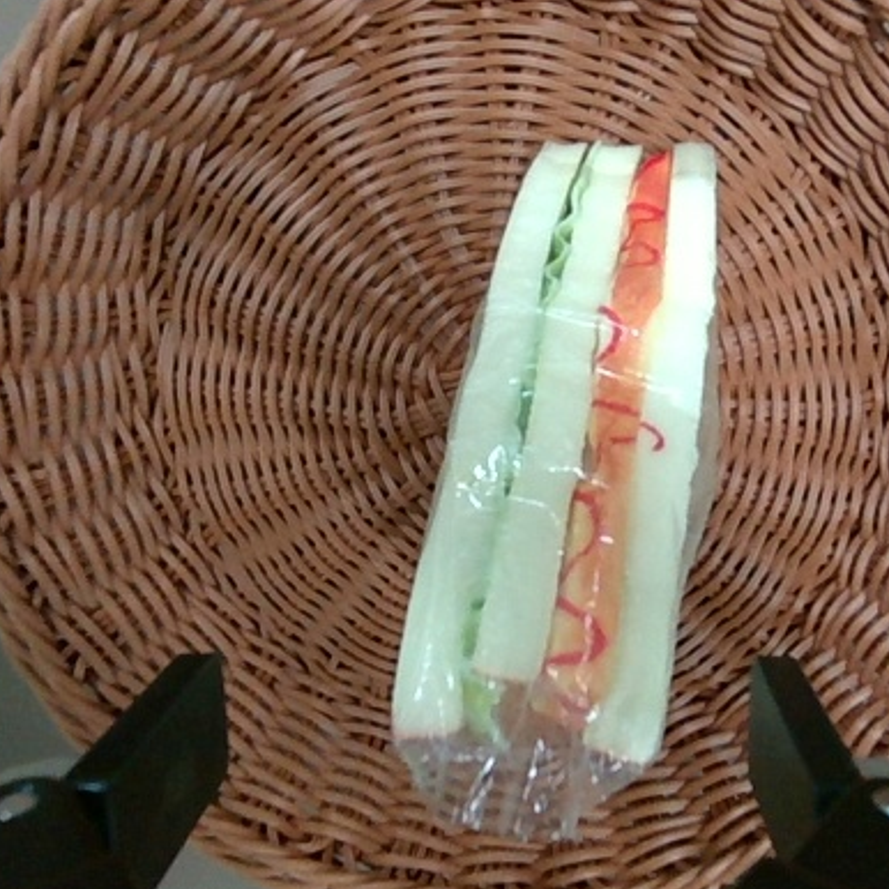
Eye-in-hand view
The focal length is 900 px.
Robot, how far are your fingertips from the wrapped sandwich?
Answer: Straight-line range from the fingertips to the wrapped sandwich: 0.032 metres.
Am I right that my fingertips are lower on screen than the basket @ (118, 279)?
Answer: Yes.
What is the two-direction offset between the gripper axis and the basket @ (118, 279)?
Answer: Centering the claw on the basket means moving it 0.115 metres to the left and 0.066 metres up.
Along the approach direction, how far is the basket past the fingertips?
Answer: Looking down the gripper's axis, the fingertips are behind the basket by 0.106 metres.
